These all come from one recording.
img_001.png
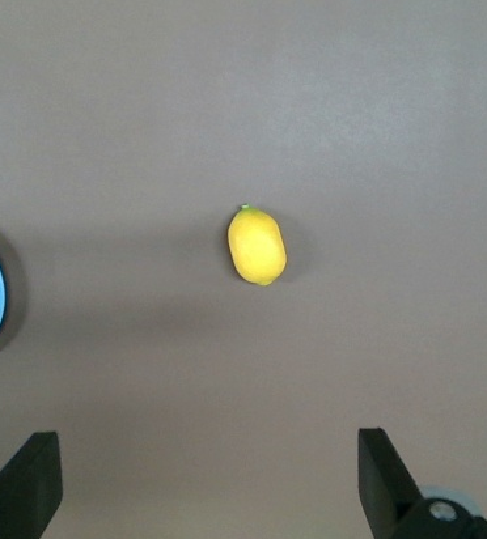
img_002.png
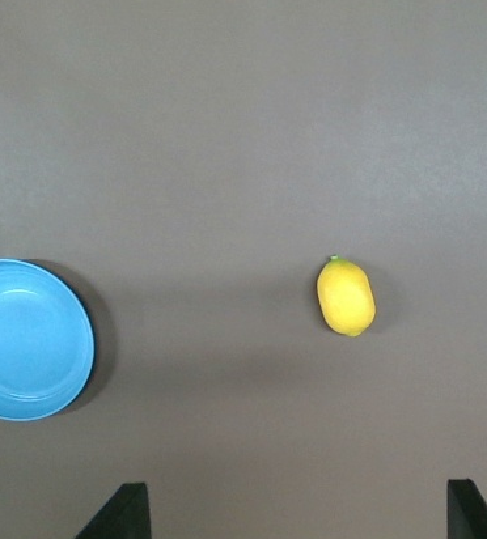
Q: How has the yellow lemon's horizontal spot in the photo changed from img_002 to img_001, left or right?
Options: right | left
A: left
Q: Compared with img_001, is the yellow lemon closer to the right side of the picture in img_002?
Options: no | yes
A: yes
